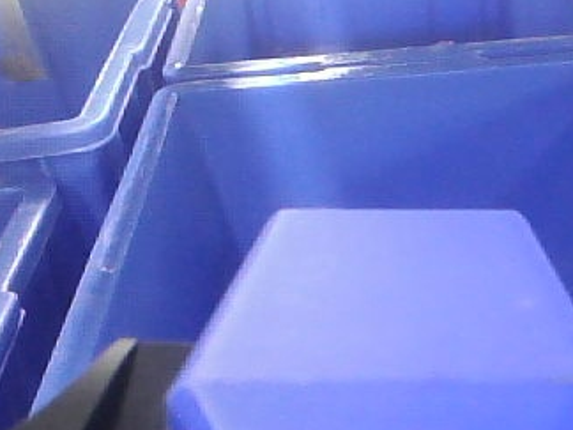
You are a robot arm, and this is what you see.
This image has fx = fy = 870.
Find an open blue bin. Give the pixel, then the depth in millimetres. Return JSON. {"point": [411, 140], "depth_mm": 629}
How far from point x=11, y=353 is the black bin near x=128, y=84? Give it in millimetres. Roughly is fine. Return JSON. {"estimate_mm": null}
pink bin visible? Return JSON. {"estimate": false}
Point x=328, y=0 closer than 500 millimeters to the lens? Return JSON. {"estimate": false}
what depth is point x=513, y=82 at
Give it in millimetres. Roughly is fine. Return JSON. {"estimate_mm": 604}
